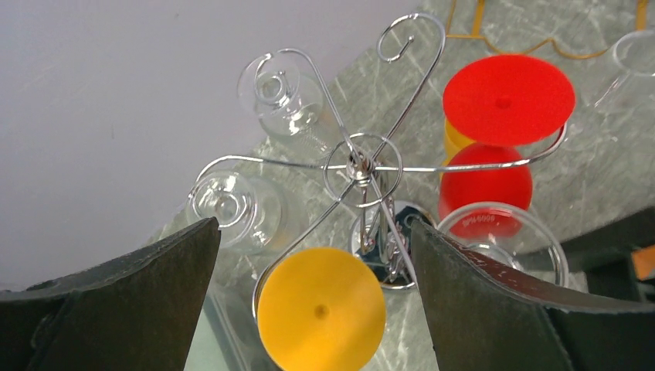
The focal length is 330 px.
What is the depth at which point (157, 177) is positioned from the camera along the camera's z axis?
0.572 metres

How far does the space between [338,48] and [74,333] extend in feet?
2.086

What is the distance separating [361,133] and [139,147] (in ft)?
1.194

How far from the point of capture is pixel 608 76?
15.51 inches

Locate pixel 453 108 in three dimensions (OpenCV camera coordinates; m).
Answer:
(0.084, -0.052, 0.221)

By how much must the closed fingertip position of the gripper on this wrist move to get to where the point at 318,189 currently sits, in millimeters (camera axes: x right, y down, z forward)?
(-8, -14, 446)

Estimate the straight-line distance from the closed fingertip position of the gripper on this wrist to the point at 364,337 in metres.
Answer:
0.084

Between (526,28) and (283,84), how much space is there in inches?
21.87

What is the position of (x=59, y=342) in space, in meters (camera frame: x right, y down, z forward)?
(-0.050, 0.029, 0.061)

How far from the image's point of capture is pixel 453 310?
9.9 cm

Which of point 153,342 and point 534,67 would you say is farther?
point 534,67

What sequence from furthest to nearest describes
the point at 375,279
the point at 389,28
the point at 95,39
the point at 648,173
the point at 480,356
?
the point at 389,28, the point at 648,173, the point at 95,39, the point at 375,279, the point at 480,356

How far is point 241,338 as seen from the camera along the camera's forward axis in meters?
0.417

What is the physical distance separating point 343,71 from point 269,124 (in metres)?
0.422

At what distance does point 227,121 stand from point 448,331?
54.8 centimetres

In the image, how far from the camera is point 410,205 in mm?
534

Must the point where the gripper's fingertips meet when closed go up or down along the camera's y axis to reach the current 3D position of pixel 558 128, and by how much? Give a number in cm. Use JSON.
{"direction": "up", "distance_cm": 5.2}

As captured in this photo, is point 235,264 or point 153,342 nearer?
point 153,342

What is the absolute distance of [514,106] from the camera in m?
0.210

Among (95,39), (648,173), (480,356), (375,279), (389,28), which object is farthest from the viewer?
(389,28)

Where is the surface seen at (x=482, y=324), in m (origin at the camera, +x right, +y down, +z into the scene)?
(0.038, 0.033, 0.081)

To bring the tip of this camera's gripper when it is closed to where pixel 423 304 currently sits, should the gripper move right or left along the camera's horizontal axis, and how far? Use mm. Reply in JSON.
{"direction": "right", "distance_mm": 44}

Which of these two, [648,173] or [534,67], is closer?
[534,67]

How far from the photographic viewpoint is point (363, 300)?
19.6 centimetres

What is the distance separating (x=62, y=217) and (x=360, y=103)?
0.531m

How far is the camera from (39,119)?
0.400m

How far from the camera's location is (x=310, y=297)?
0.655 feet
